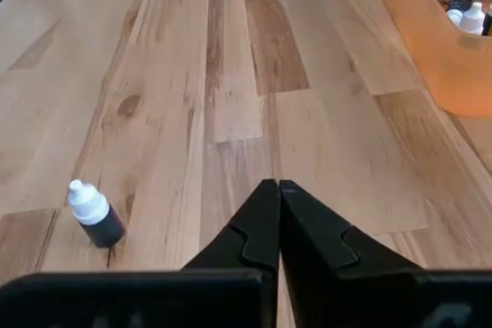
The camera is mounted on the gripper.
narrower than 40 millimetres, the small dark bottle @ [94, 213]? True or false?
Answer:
True.
